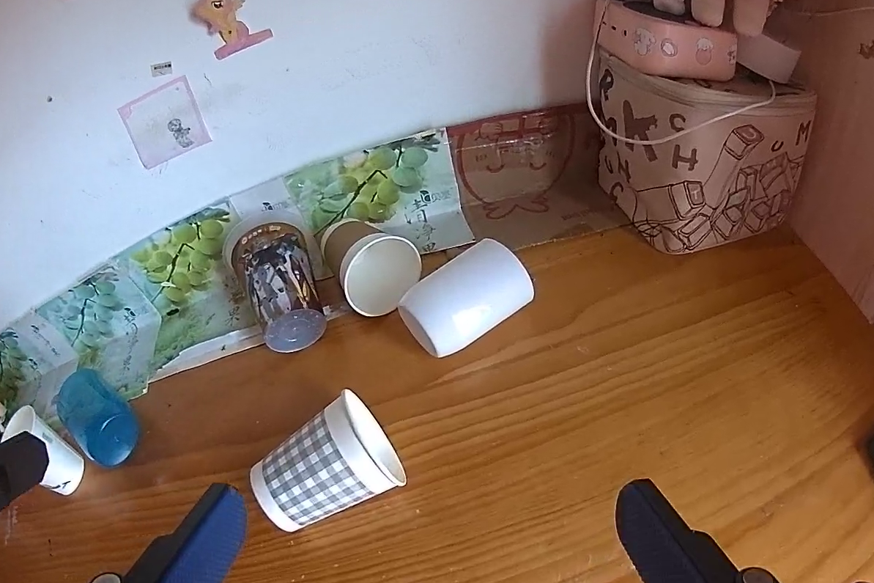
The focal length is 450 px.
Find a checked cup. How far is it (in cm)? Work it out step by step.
Location: (324, 474)
Endpoints: (298, 431), (347, 509)
Size in pixels = sqrt((347 - 298)^2 + (509 - 431)^2) = 92 px
Physical size: about 5.6 cm
Distance = focal length * physical size / size in pixels = 450 * 5.6 / 92 = 27.4 cm
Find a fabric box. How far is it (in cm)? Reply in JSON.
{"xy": [705, 167], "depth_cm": 29.2}
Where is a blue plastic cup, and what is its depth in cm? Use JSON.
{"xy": [97, 418], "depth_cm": 31.8}
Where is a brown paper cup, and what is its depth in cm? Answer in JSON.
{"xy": [369, 270], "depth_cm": 35.6}
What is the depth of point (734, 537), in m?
0.227
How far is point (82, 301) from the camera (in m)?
0.402
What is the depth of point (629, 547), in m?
0.097
